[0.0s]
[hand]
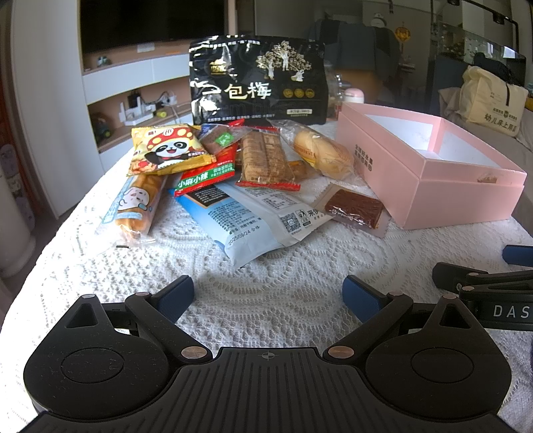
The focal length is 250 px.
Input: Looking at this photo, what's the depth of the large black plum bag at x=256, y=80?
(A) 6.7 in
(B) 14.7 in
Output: B
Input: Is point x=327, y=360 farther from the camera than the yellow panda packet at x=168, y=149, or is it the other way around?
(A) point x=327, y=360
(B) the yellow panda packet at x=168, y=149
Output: B
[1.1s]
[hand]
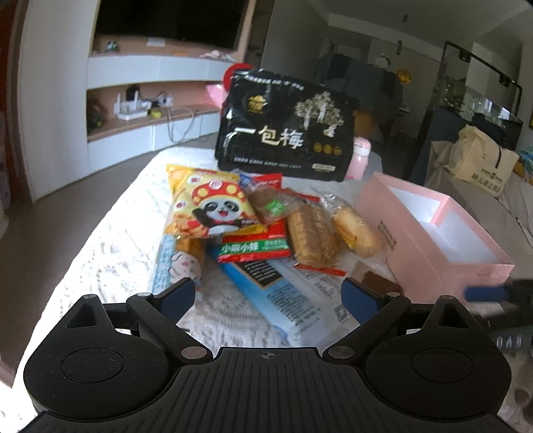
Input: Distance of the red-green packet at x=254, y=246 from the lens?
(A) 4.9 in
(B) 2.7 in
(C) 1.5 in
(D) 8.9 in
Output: D
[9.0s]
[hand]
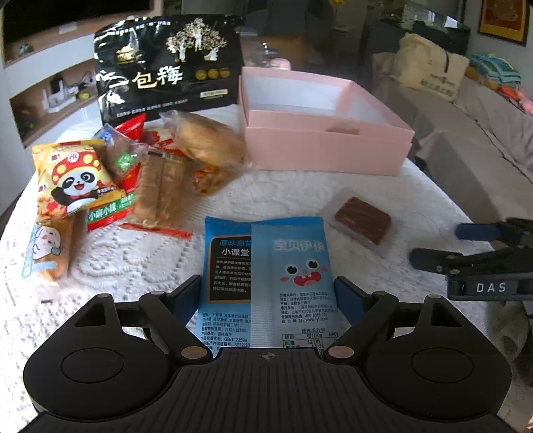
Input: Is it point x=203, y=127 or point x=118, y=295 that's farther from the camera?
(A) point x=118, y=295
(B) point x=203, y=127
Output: B
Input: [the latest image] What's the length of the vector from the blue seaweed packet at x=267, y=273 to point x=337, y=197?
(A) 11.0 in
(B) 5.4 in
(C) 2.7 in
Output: B
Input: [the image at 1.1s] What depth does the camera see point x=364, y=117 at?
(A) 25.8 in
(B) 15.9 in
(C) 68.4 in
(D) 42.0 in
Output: C
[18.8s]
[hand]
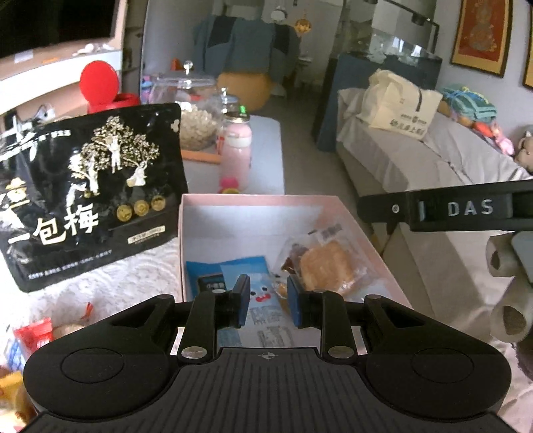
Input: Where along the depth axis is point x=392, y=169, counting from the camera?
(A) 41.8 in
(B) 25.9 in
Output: A
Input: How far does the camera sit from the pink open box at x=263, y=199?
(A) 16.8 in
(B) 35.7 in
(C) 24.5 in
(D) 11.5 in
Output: D
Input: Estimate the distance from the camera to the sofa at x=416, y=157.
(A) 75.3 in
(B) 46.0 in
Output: B
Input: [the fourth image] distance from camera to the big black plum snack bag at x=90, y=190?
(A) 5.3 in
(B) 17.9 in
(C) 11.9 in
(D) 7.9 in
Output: D
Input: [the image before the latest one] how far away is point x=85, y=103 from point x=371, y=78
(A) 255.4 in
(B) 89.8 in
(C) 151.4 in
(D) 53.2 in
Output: B
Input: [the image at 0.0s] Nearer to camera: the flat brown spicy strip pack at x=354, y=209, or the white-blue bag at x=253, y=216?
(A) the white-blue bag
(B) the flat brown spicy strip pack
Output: A
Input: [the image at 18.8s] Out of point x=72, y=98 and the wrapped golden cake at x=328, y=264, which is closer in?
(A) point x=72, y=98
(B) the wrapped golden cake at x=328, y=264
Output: B
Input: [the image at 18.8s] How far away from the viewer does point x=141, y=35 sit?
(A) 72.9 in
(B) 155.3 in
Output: A
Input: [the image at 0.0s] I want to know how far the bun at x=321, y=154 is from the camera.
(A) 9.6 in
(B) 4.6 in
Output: A
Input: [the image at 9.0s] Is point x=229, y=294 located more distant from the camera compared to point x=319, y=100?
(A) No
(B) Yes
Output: A
